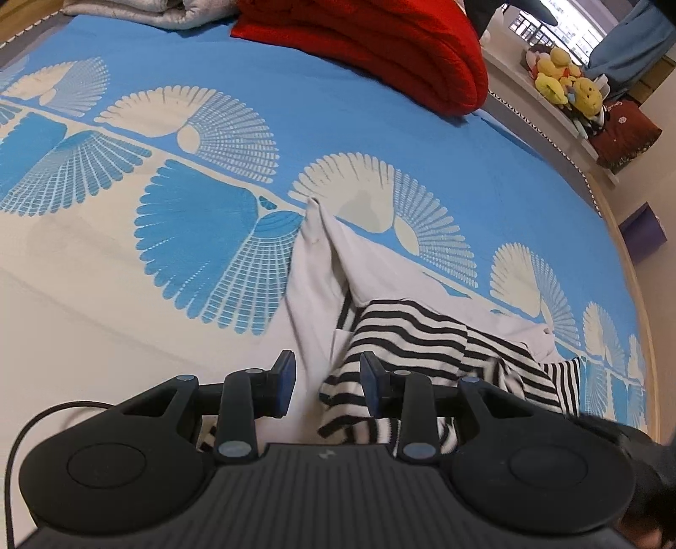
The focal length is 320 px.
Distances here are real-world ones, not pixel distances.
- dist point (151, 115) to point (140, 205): 15.4 centimetres.
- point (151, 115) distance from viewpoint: 31.5 centimetres.
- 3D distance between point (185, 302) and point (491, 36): 129.4 centimetres.
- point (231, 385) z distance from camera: 9.1 centimetres.
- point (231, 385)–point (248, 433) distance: 2.7 centimetres.
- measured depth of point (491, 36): 78.0 centimetres.
